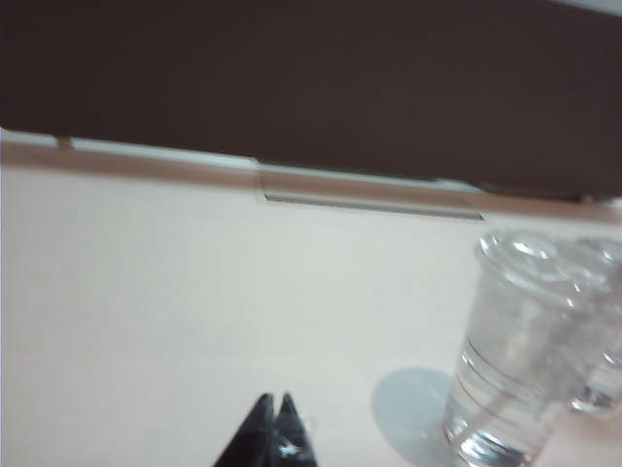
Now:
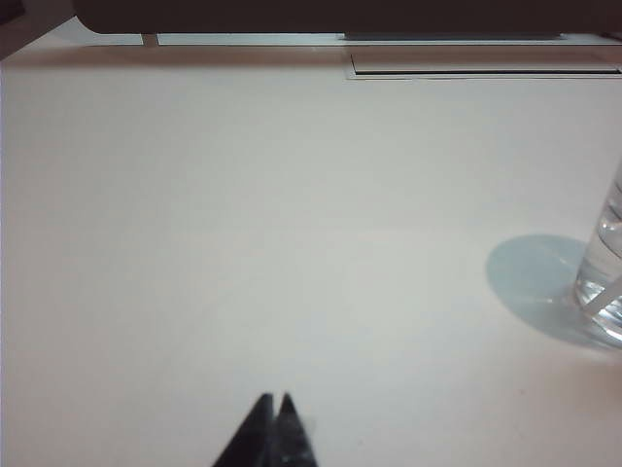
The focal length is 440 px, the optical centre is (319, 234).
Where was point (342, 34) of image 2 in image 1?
[255, 159]
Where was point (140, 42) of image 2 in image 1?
[54, 145]
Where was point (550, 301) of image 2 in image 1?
[424, 435]
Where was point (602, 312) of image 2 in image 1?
[464, 447]
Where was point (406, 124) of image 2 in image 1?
[308, 252]
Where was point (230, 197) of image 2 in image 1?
[133, 321]
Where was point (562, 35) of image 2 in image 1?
[438, 179]
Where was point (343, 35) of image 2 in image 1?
[256, 160]
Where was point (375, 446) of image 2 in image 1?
out of view
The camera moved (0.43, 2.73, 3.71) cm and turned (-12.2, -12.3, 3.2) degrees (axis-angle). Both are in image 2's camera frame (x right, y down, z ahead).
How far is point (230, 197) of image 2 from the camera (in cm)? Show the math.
In image 1: (133, 321)
Lens distortion: small
Corrected for the turn = (133, 321) rotated by (12.2, 12.3, -3.2) degrees = (241, 230)
Shift in y = 230 − 197 = 33 px
Pixels from centre = 230 − 234 = -4 px
Depth = (focal length × move down − pixels from centre × move ahead) / shift = (440 × 2.73 − (-4) × 3.71) / 33 = (1201.2 − (-14.84)) / 33 = 1216.04 / 33 = 36.8 cm
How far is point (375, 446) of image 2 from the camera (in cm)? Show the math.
In image 1: out of view, so can't triangulate
Depth by eye ≈ 21.0 cm
